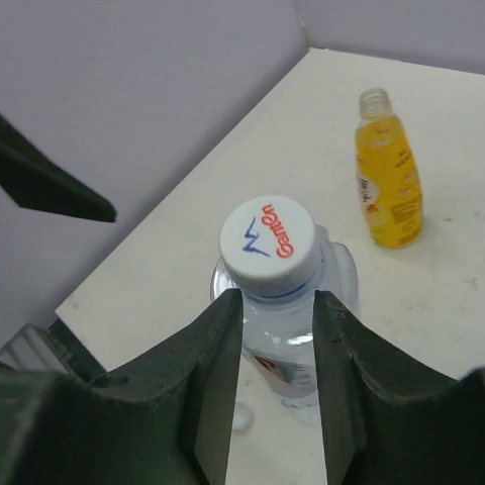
If a robot cleared objects in order of distance from the camera, nearest first, would the bottle @ <388, 177> be cleared before the white cap @ <269, 245>?
no
If you had to point to where the bottle @ <388, 177> isn't, would you point left or right of centre?
left
After a left-right flip of the picture, where would the bottle @ <388, 177> sit relative to the white cap @ <269, 245>: left or right?
left
